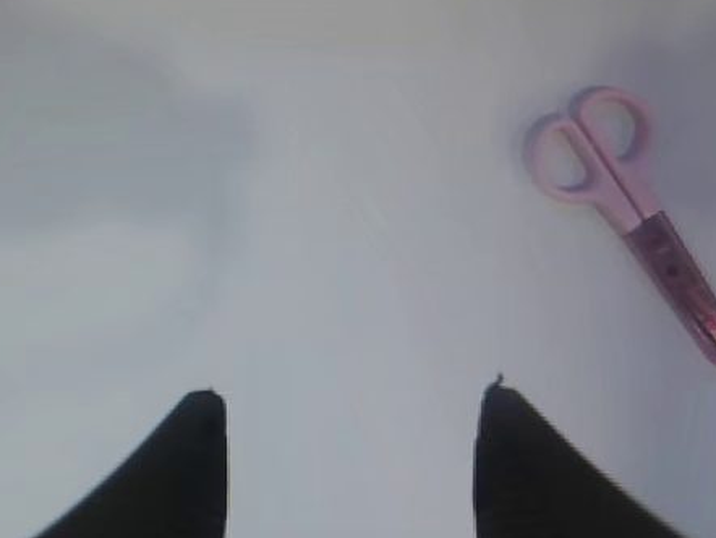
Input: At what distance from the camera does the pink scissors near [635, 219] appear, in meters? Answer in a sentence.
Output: That's 0.317 m.
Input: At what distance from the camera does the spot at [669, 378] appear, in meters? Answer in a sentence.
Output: That's 0.325 m.
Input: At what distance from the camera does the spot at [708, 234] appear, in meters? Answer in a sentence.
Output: That's 0.325 m.
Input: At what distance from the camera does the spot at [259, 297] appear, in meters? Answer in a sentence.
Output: That's 0.309 m.
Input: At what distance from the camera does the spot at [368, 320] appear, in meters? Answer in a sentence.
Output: That's 0.313 m.
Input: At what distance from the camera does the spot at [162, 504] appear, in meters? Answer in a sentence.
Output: That's 0.086 m.
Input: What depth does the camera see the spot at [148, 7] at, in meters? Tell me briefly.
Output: Roughly 0.304 m from the viewpoint.
